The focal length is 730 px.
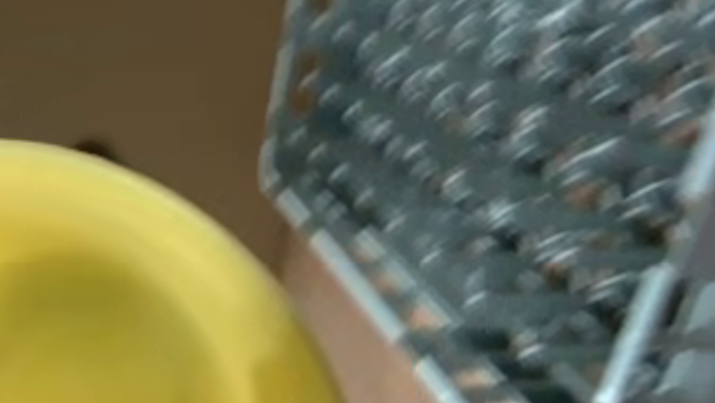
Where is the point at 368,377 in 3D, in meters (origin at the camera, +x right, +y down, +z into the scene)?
(0.009, 0.174, 0.713)

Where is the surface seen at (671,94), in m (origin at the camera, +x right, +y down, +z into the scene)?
(0.162, -0.055, 0.403)

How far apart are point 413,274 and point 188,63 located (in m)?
0.36

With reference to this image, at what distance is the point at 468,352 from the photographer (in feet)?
1.53

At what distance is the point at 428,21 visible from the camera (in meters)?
0.61

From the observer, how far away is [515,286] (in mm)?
495

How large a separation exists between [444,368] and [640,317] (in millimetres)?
165

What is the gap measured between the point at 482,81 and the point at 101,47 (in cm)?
39.9

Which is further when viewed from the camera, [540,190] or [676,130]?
[540,190]

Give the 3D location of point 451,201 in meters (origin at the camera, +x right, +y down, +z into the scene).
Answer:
(0.067, 0.001, 0.549)

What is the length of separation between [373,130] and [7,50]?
1.222 ft

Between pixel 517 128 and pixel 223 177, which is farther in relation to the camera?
pixel 223 177

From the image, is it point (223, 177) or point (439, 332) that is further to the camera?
point (223, 177)

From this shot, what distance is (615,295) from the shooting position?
42.7 cm

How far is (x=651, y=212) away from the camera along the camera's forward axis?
16.20 inches

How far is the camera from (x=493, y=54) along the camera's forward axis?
1.751 ft

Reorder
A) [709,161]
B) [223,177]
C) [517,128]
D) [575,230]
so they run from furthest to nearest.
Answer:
[223,177], [517,128], [575,230], [709,161]

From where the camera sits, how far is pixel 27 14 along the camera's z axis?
68.1cm

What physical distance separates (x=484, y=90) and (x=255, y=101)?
33.6cm

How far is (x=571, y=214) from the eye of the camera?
46.4 centimetres

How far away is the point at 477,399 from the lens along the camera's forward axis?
41.4 cm

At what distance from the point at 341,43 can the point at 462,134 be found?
0.19 m

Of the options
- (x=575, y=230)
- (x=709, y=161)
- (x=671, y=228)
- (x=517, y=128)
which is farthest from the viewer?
(x=517, y=128)
